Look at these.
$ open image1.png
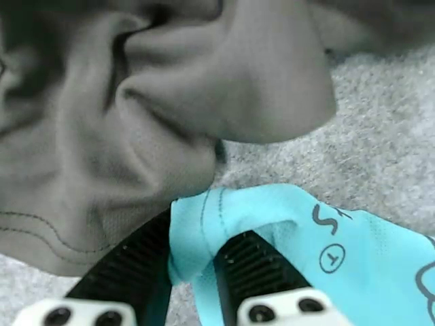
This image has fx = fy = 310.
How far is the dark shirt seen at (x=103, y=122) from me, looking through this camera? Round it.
10 cm
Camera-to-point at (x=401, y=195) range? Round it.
12 cm
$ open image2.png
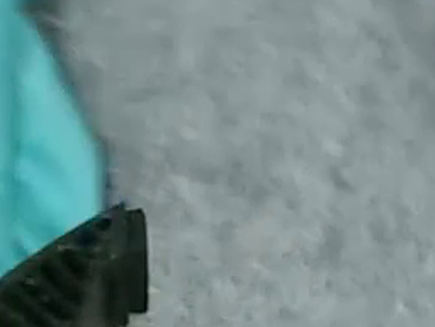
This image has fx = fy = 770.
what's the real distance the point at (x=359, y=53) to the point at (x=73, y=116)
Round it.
9 cm
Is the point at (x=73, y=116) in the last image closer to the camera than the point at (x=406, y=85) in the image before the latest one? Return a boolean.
False
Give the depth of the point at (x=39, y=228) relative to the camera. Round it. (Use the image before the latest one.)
11 cm
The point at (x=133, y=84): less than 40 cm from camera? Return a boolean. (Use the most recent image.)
True
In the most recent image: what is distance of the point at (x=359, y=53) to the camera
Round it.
24 cm
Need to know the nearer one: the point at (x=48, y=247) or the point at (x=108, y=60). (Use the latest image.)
The point at (x=48, y=247)
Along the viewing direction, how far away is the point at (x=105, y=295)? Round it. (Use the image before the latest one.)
8 cm
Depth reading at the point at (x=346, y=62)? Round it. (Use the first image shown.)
10 cm
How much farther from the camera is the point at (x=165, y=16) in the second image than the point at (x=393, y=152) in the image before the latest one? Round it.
13 cm
